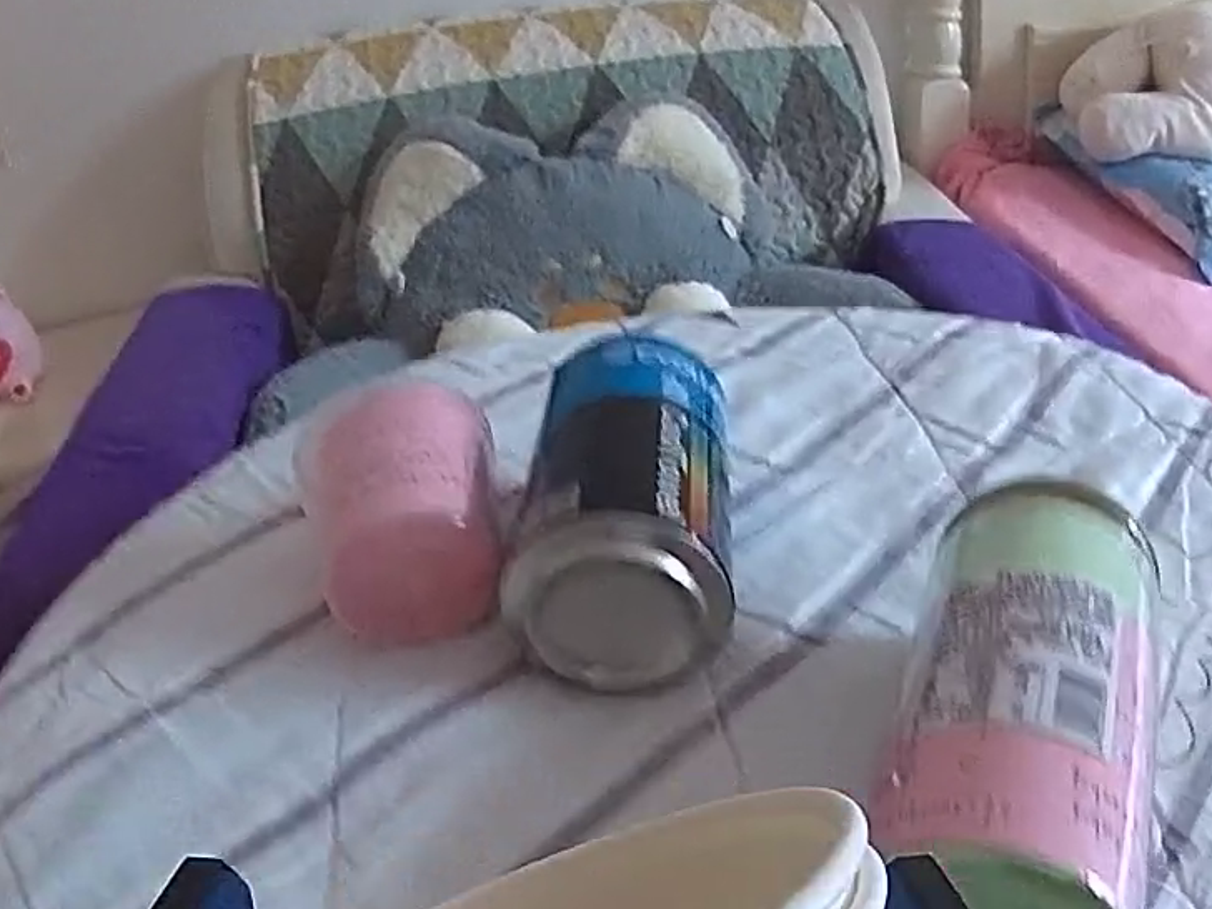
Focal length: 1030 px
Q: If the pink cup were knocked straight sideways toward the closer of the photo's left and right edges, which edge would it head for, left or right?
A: Left
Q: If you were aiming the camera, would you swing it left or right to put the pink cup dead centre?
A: Left
